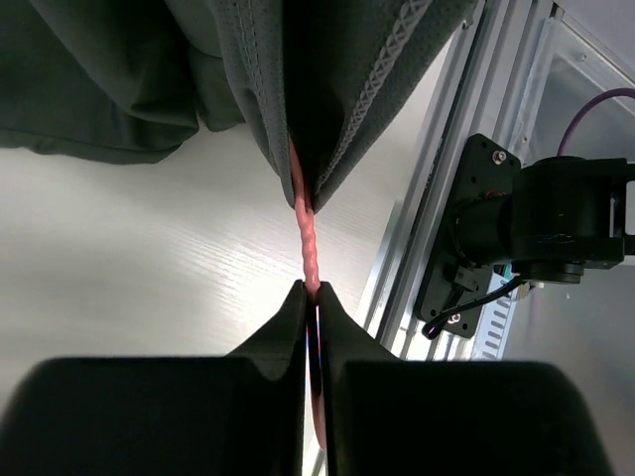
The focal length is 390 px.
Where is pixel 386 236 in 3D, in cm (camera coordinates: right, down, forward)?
(6.3, -0.5, 36.0)

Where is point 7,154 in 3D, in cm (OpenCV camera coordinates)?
(-20.9, -5.9, 25.7)

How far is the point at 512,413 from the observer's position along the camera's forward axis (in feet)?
0.103

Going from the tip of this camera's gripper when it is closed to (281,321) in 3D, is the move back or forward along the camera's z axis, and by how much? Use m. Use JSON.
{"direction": "back", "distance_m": 0.048}

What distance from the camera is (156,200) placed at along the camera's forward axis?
288 mm

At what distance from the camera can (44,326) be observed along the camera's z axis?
0.258 m

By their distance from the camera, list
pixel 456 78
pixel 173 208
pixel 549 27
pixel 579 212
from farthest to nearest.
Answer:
1. pixel 549 27
2. pixel 456 78
3. pixel 173 208
4. pixel 579 212

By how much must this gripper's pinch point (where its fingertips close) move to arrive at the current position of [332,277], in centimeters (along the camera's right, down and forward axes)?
(1.4, 1.2, 18.8)

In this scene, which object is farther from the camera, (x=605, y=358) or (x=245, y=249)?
(x=605, y=358)

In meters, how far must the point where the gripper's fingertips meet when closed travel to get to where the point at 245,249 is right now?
0.172

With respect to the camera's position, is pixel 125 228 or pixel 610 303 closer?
pixel 125 228

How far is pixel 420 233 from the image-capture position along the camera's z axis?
37.7 cm

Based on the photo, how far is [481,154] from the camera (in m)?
0.391

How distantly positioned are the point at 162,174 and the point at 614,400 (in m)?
0.552

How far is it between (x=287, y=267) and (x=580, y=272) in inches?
8.46

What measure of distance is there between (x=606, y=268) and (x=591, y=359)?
9.91 inches

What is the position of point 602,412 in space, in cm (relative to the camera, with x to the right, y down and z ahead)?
(33.1, 19.9, 44.6)

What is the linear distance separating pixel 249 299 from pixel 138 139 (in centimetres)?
14.6

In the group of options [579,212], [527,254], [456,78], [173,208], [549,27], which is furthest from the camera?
[549,27]

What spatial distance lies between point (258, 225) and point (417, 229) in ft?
0.519

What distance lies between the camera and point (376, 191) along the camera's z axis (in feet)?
1.174

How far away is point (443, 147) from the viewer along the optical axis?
15.68 inches

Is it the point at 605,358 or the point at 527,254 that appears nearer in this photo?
the point at 527,254

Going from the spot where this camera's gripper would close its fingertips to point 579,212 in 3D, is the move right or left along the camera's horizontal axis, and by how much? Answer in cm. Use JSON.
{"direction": "right", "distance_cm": 17.2}

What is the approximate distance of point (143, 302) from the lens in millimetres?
281

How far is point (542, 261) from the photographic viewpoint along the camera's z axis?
0.268m

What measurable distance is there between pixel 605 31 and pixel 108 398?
24.86 inches
